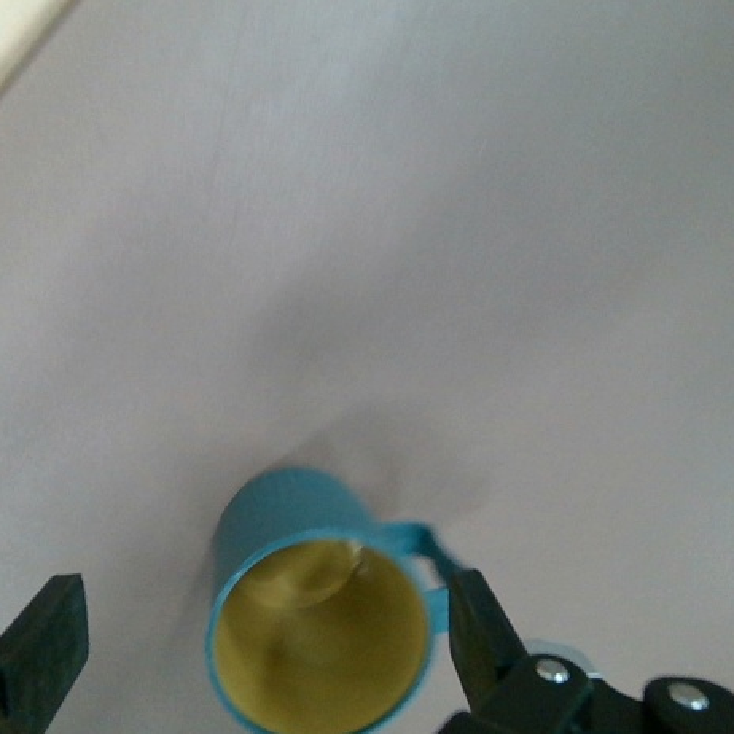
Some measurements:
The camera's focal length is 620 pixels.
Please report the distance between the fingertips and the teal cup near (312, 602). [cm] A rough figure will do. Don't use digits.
fifteen centimetres
